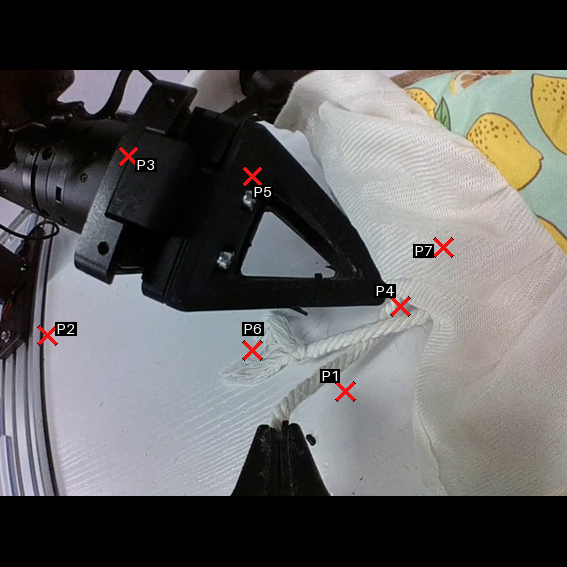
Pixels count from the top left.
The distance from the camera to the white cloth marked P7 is 7 cm.
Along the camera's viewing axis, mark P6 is 18 cm out.
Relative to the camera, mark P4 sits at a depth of 14 cm.
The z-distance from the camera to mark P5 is 9 cm.
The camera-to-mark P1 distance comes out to 15 cm.
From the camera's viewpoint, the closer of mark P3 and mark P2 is mark P3.
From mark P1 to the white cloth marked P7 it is 10 cm.
